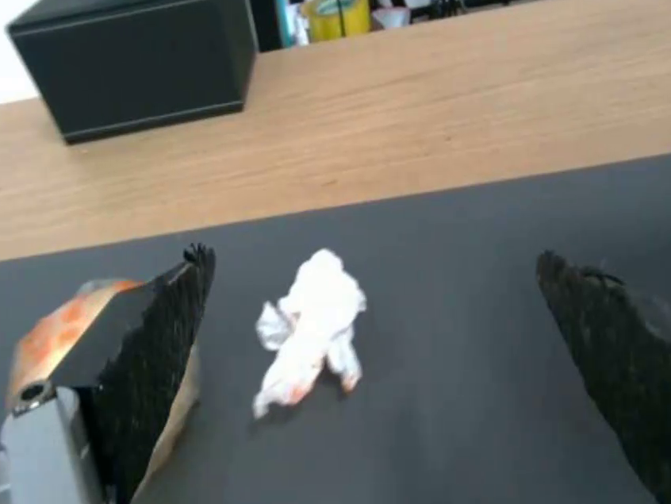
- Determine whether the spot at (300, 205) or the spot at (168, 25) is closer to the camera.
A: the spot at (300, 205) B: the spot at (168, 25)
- A: the spot at (300, 205)
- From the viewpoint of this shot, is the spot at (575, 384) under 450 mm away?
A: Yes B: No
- A: Yes
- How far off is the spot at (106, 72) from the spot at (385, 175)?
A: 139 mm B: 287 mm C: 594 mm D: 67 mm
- B: 287 mm
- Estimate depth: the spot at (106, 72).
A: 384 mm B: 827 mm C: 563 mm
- A: 384 mm
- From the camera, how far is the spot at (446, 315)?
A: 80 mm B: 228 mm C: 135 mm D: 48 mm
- B: 228 mm
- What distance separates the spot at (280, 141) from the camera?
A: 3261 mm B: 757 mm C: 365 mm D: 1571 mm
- C: 365 mm
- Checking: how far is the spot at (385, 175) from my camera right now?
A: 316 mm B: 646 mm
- A: 316 mm
